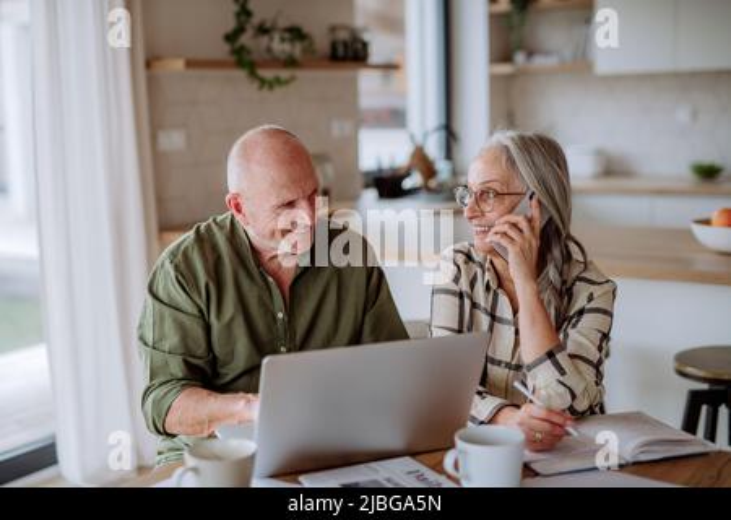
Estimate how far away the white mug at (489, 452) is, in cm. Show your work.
Edges: (444, 456), (524, 456)
Real span ≈ 11.0 cm
Apparent span = 524 - 444 = 80 px
Focal length ≈ 960 px
Distance from the camera = focal length · real span / apparent span = 960 · 11.0 / 80 = 132.0 cm
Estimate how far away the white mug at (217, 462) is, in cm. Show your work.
Edges: (184, 462), (254, 463)
Real span ≈ 9.1 cm
Apparent span = √((254 - 184)² + (463 - 462)²) = 70 px
Distance from the camera = focal length · real span / apparent span = 960 · 9.1 / 70 = 124.8 cm
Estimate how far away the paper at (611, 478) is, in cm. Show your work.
Edges: (522, 485), (680, 485)
Real span ≈ 23.5 cm
Apparent span = 680 - 522 = 158 px
Distance from the camera = focal length · real span / apparent span = 960 · 23.5 / 158 = 142.8 cm
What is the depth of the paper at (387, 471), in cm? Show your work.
Edges: (298, 479), (450, 479)
Real span ≈ 22.4 cm
Apparent span = 450 - 298 = 152 px
Distance from the camera = focal length · real span / apparent span = 960 · 22.4 / 152 = 141.5 cm
